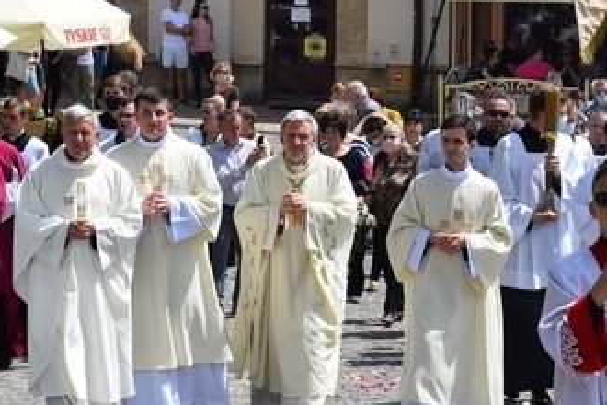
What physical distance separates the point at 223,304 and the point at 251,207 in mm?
5381

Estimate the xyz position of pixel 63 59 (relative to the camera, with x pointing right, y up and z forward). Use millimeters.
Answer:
(-3175, 1885, 30531)

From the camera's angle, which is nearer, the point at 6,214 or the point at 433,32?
the point at 6,214

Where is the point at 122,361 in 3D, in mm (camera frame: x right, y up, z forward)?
(-1001, -879, 12758)

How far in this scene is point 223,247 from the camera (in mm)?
18152

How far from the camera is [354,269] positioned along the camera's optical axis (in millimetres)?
19740

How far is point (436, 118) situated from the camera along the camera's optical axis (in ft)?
103

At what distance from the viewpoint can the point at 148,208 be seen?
1317 cm

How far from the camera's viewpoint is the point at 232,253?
68.0ft

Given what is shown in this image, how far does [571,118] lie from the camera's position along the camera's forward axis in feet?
66.8

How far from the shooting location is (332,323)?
1307cm

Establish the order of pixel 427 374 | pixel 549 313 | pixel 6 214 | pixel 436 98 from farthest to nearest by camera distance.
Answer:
pixel 436 98 → pixel 6 214 → pixel 427 374 → pixel 549 313

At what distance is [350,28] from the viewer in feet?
113

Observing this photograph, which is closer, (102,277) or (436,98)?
(102,277)

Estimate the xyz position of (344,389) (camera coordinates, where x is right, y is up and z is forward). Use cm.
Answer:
(26, -119, 1468)

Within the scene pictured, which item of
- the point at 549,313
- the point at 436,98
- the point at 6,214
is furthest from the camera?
the point at 436,98

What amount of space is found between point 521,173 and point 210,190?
6.72 ft

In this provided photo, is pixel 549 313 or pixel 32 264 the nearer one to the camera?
pixel 549 313

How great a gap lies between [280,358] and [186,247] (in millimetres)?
901

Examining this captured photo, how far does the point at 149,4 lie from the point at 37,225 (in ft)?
73.4

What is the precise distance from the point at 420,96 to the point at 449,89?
8398 mm

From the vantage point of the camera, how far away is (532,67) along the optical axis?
3004cm

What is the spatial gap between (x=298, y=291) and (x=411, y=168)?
5.32 meters
